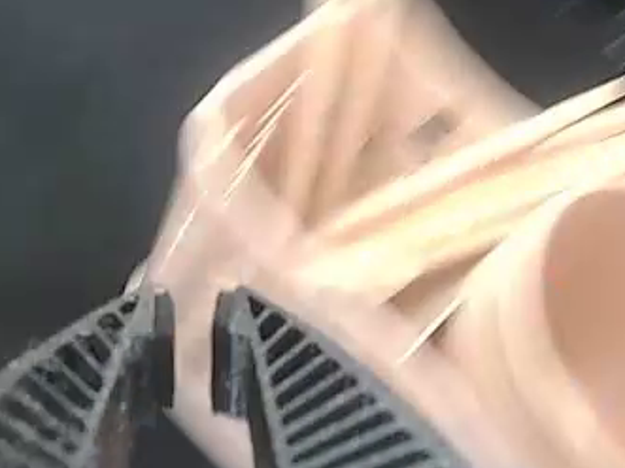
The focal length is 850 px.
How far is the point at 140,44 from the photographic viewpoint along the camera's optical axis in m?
0.359

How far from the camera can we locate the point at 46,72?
13.42 inches

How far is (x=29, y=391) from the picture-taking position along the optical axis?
0.102 m

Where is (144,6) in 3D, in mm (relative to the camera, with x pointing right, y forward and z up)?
(-74, 368, 101)

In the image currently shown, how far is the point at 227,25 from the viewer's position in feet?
1.234

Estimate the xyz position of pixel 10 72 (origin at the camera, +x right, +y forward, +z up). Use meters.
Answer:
(-0.123, 0.336, 0.066)

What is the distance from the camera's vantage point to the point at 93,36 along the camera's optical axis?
354 mm

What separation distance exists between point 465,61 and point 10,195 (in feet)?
0.722

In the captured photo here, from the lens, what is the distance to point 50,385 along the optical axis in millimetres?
102

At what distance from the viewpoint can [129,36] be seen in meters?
0.359

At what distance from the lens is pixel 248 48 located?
1.230ft

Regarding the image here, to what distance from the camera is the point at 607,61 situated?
438mm

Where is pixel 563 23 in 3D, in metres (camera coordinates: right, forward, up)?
(0.128, 0.439, 0.108)
